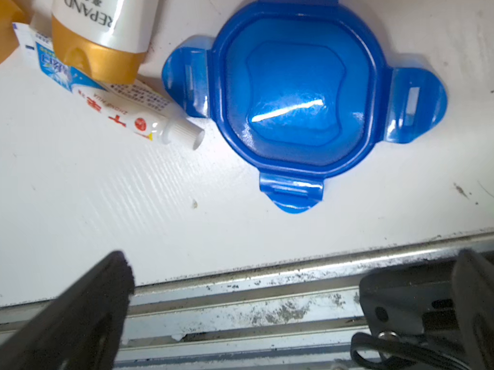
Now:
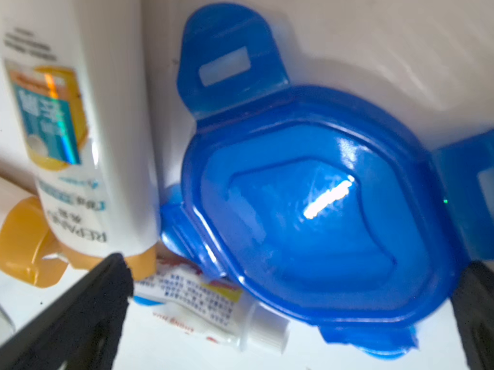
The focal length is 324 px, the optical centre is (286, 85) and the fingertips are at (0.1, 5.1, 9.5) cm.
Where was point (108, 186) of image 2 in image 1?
out of view
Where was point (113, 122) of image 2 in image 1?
out of view
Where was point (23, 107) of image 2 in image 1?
out of view
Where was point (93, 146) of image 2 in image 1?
out of view
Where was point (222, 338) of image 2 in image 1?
[152, 119]
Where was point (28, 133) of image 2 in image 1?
out of view
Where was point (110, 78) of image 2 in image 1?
out of view
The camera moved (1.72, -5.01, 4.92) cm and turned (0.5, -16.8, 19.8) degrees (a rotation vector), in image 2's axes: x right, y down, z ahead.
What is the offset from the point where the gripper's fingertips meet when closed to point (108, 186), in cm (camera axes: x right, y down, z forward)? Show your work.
Match in image 1: out of view, so can't triangulate
Estimated depth ≈ 9.6 cm
Right of the camera ≈ -5.3 cm
Down from the camera ≈ 2.8 cm
From the fingertips = (right, down, depth) - fingertips = (-5.3, 2.8, 9.6) - (0.1, 5.1, 9.5) = (-5.4, -2.3, 0.1) cm
If I closed now, would that point be between the fingertips? no
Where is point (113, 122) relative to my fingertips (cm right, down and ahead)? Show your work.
Match in image 1: out of view, so can't triangulate
Estimated depth ≈ 9.0 cm
Right of the camera = (x - centre x) · depth / focal length = (113 - 286) · 9.0 / 324 = -4.8 cm
Down from the camera = (y - centre y) · depth / focal length = (122 - 85) · 9.0 / 324 = 1.0 cm
From the fingertips = (right, down, depth) - fingertips = (-4.8, 1.0, 9.0) - (0.1, 5.1, 9.5) = (-4.9, -4.1, -0.5) cm
If I closed now, would that point be between the fingertips? no
